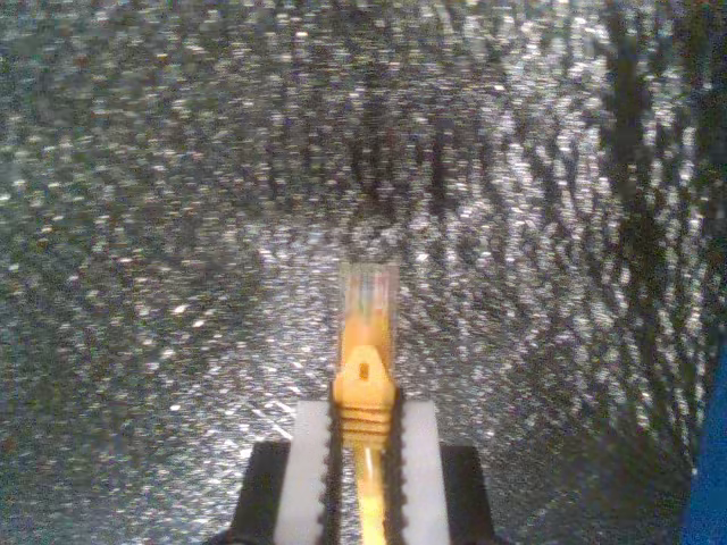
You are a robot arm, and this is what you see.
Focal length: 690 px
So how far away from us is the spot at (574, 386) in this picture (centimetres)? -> 30.3 cm
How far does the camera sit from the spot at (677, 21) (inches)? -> 10.0 in
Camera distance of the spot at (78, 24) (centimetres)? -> 23.5 cm
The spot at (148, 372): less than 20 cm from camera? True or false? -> false
